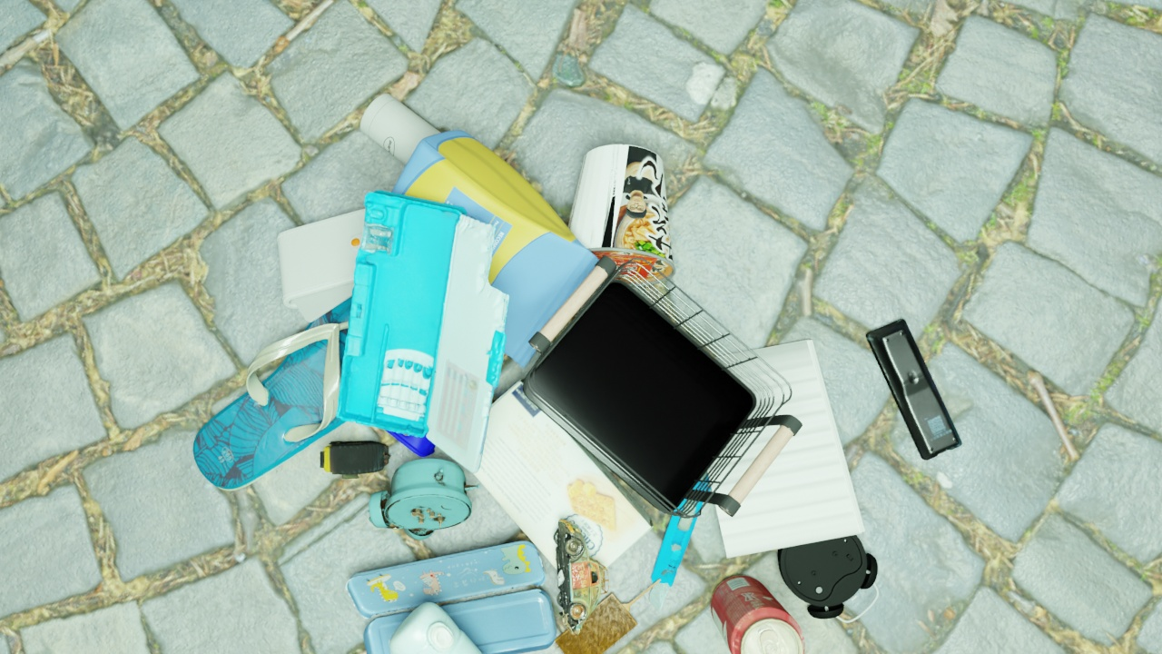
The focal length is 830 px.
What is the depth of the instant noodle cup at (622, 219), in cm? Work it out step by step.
Endpoints: (630, 145), (630, 274)
Real span: about 13.7 cm
Span in the image = 274 - 145 = 129 px
Distance = focal length * real span / span in the image = 830 * 13.7 / 129 = 88.1 cm
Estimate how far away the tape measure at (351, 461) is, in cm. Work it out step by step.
Endpoints: (320, 457), (389, 457)
Real span: about 7.4 cm
Span in the image = 389 - 320 = 69 px
Distance = focal length * real span / span in the image = 830 * 7.4 / 69 = 89.0 cm
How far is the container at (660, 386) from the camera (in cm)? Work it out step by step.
Endpoints: (560, 310), (759, 479)
Real span: about 25.5 cm
Span in the image = sqrt((759 - 560)^2 + (479 - 310)^2) = 261 px
Distance = focal length * real span / span in the image = 830 * 25.5 / 261 = 81.1 cm
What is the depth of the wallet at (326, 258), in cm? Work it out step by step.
Endpoints: (318, 220), (318, 318)
Real span: about 10.6 cm
Span in the image = 318 - 220 = 98 px
Distance = focal length * real span / span in the image = 830 * 10.6 / 98 = 89.8 cm
